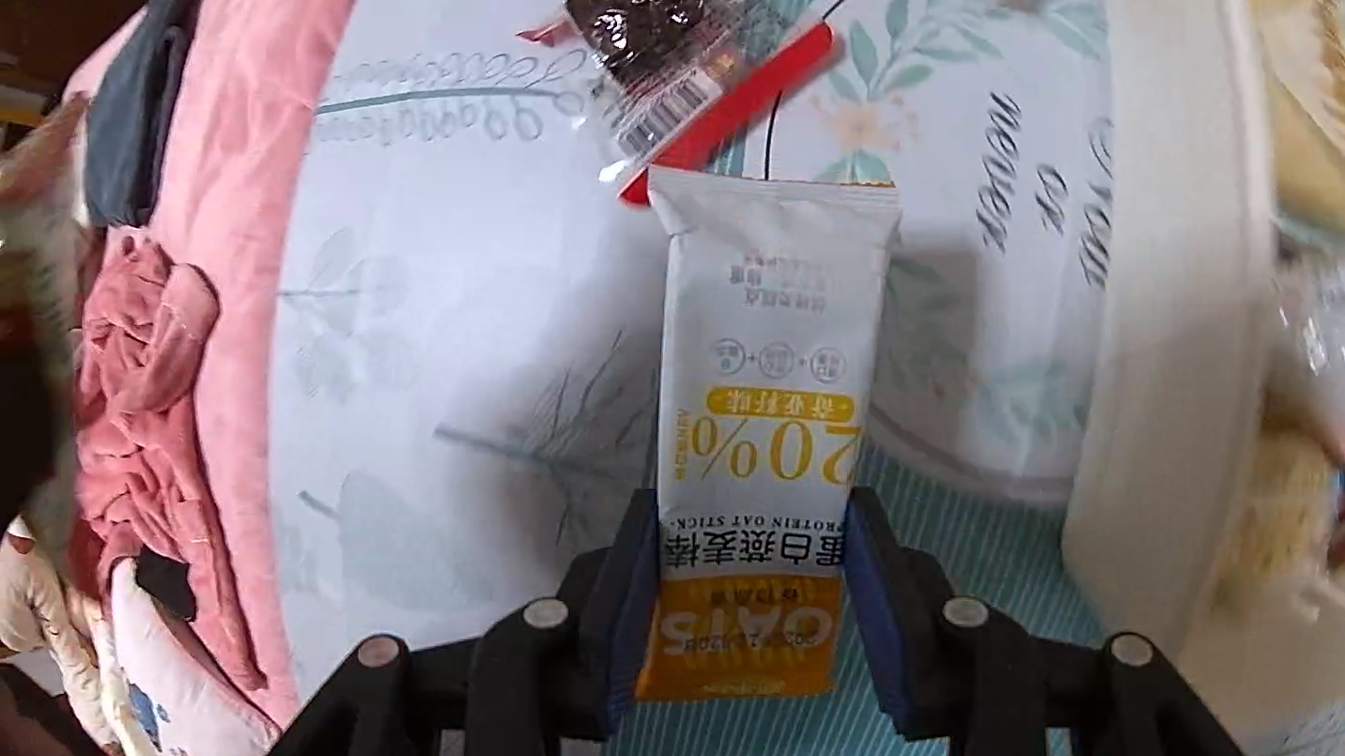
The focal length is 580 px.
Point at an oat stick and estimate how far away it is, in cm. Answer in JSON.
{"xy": [765, 422], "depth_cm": 10.7}
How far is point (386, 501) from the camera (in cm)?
20.3
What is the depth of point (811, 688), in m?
0.12
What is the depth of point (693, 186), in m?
0.10
